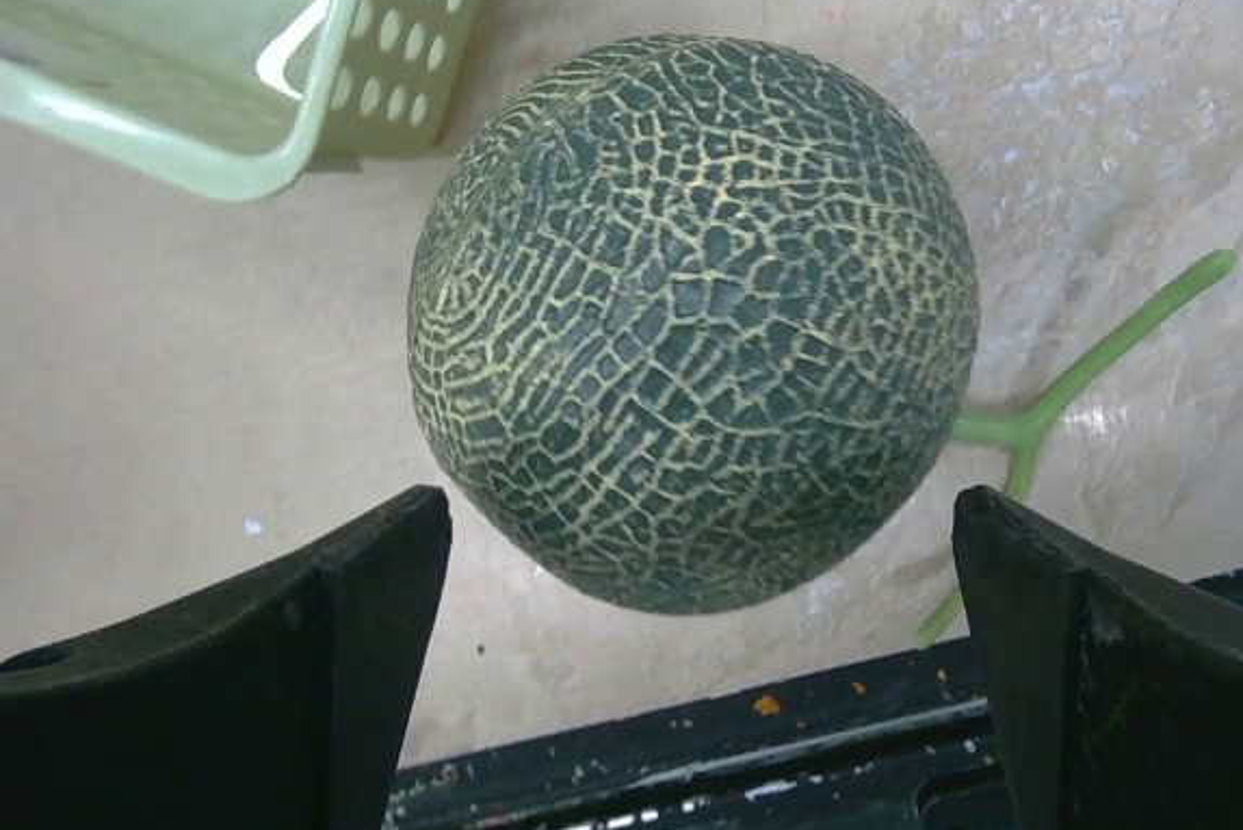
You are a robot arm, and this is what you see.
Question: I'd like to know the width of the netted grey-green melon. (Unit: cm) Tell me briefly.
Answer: Just about 9.3 cm.

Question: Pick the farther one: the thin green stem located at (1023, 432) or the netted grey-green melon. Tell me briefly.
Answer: It would be the thin green stem.

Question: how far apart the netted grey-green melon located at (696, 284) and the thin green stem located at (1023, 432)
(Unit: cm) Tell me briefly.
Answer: ~16.7 cm

